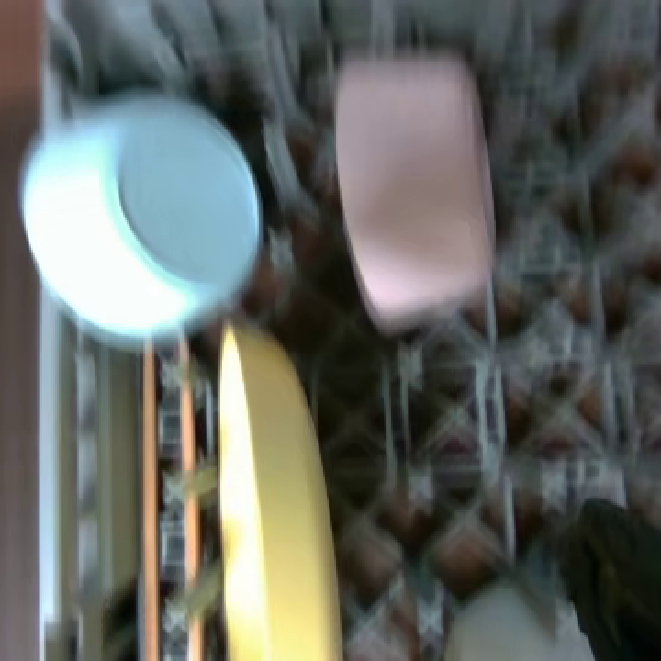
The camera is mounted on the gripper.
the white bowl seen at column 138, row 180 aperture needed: 11.1 cm
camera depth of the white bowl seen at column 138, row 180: 25.5 cm
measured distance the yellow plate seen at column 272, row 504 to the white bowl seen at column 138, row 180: 15.7 cm
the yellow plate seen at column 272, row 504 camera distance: 16.0 cm
